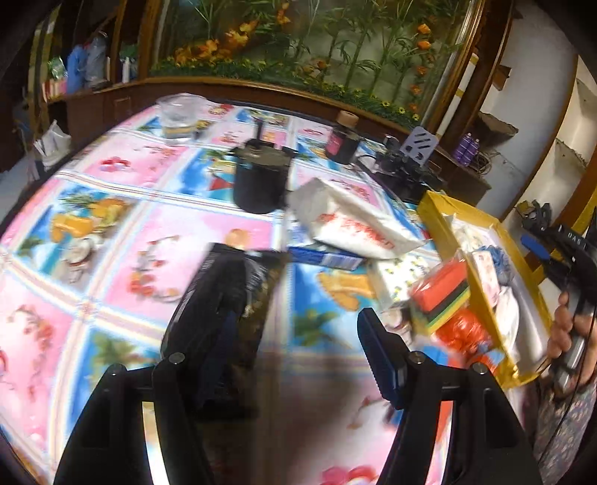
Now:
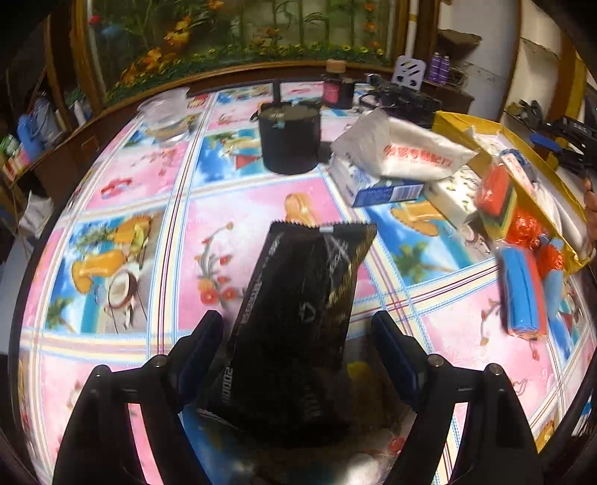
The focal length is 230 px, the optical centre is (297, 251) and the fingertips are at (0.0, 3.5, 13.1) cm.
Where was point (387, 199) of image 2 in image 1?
[318, 262]
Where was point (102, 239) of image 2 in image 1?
[84, 205]
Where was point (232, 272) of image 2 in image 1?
[159, 275]
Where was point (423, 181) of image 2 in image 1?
[361, 255]
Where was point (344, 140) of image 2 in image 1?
[295, 196]
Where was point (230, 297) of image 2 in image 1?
[148, 294]
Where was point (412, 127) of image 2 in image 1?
[359, 201]
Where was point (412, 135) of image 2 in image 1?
[356, 209]
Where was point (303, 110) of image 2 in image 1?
[278, 157]
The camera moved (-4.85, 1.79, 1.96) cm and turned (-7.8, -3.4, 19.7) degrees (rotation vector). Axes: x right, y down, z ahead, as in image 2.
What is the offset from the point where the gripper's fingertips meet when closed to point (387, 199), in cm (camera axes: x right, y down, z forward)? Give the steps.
In image 1: (318, 262)
Lens distortion: too large to triangulate
Estimated depth ≈ 18.3 cm
Right of the camera ≈ 7.7 cm
Down from the camera ≈ -4.4 cm
Offset = (right, down, depth) - fingertips = (7.7, -4.4, 18.3) - (0.0, 3.5, 13.1) = (7.7, -7.9, 5.2) cm
Would the fingertips close on that exact spot? no
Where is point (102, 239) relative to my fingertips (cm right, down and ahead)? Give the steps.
In image 1: (84, 205)
Lens distortion: too large to triangulate
Estimated depth ≈ 16.2 cm
Right of the camera ≈ -18.9 cm
Down from the camera ≈ -1.1 cm
Offset = (right, down, depth) - fingertips = (-18.9, -1.1, 16.2) - (0.0, 3.5, 13.1) = (-18.9, -4.6, 3.1) cm
Would the fingertips close on that exact spot? no
